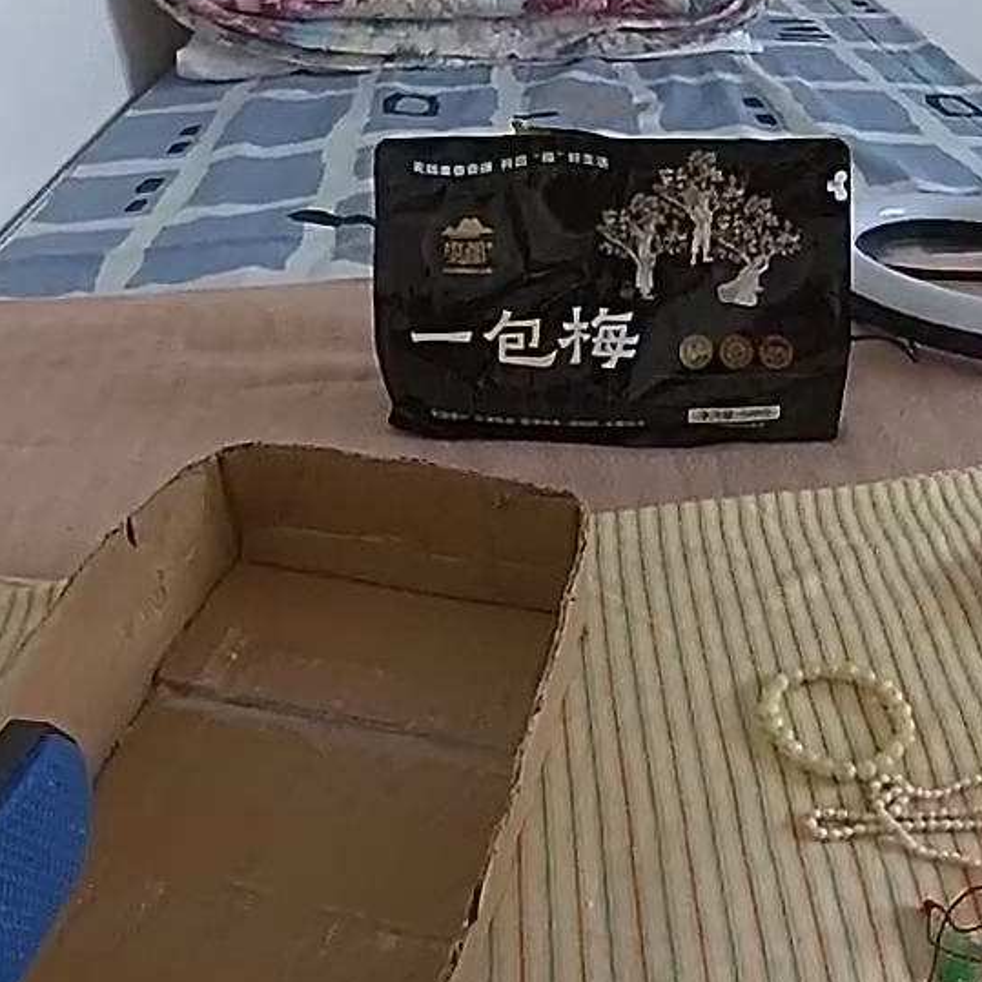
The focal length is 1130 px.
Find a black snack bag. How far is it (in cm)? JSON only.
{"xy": [560, 286], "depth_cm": 54.9}
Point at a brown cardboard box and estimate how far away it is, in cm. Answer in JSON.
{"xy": [308, 656], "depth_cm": 43.1}
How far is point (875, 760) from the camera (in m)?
0.379
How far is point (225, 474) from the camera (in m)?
0.460
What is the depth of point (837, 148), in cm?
51.9
